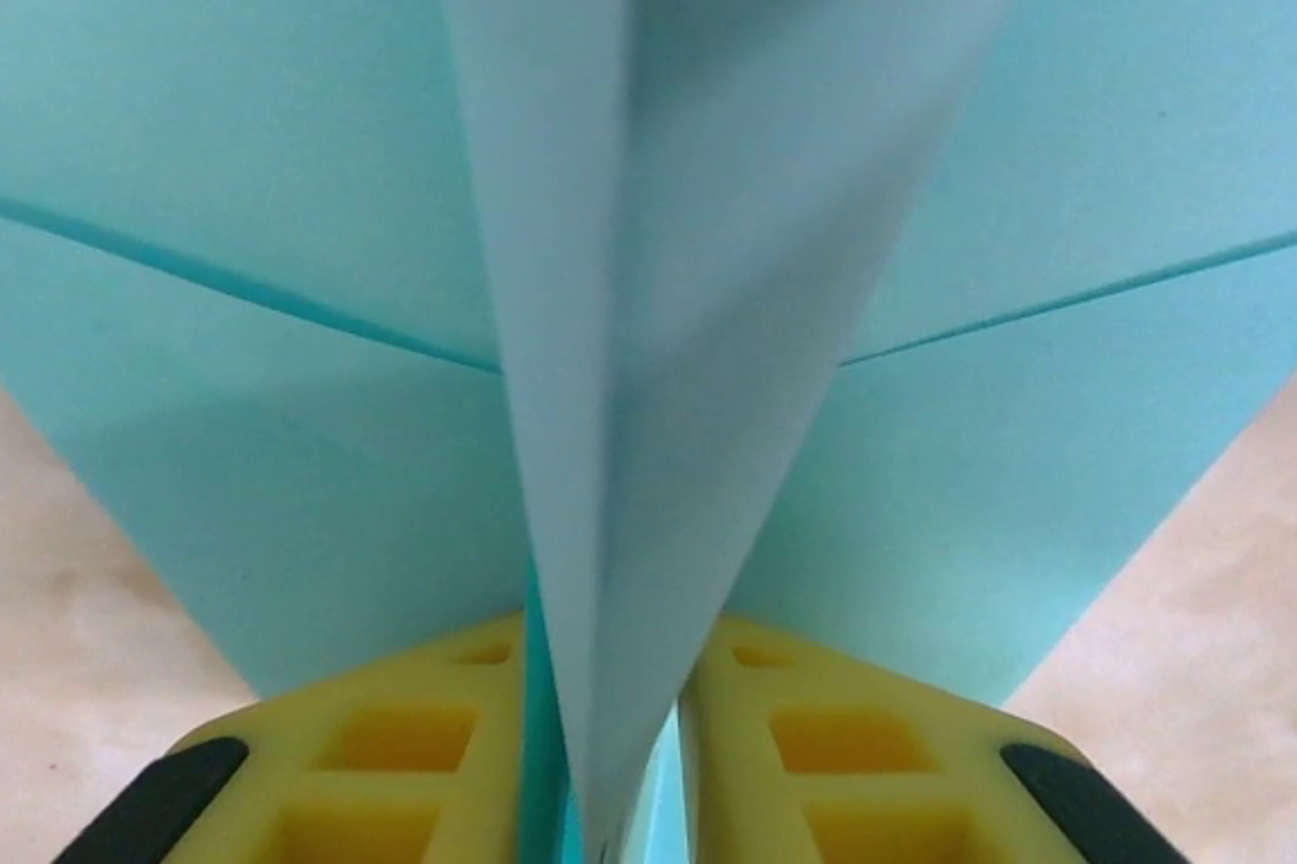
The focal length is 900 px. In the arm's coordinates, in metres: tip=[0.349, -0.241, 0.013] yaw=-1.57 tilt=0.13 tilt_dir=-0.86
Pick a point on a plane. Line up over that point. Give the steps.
Plane: at (246, 116)
Where the gripper would land: (620, 652)
Gap right in the picture ~ -0.030 m
Gap up in the picture ~ 0.056 m
Picture right, in the arm's axes = (cos(yaw), sin(yaw)) = (cos(-1.57), sin(-1.57)) = (0.001, -1.000)
Picture up, in the arm's axes = (-sin(yaw), cos(yaw)) = (1.000, 0.001)
Move = gap right * picture right + gap up * picture up = -0.030 * (0.001, -1.000) + 0.056 * (1.000, 0.001) = (0.056, 0.030) m
New position = tip + move = (0.349, -0.241) + (0.056, 0.030) = (0.405, -0.211) m
Length of the move = sqrt(0.056**2 + 0.030**2) = 0.064 m
Lined up before moving (within 0.02 m)? 0.064 >= 0.02, so no
